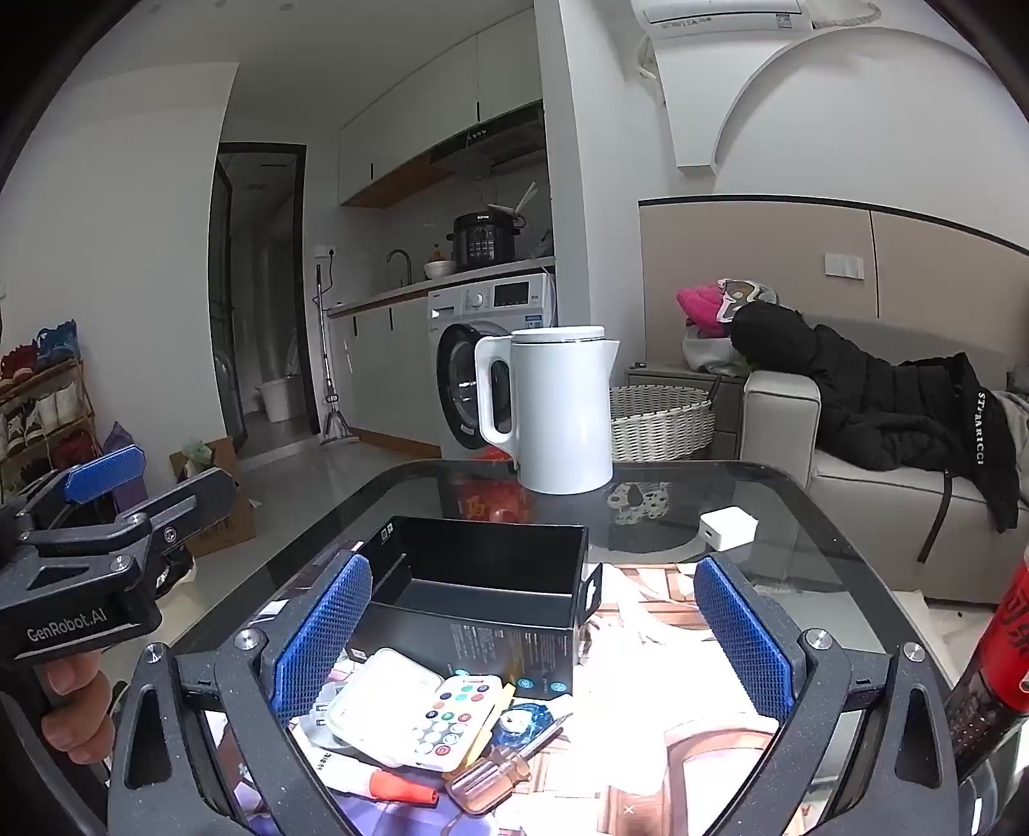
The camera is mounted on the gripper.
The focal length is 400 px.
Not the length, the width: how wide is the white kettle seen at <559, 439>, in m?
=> 0.196 m
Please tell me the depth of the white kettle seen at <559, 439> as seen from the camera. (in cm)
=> It's about 53.1 cm away.
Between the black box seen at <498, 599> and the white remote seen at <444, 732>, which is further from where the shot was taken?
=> The black box sits farther back.
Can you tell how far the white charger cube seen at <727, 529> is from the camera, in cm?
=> Maybe 37.7 cm.
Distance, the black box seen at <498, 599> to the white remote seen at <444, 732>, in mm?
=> Roughly 156 mm.
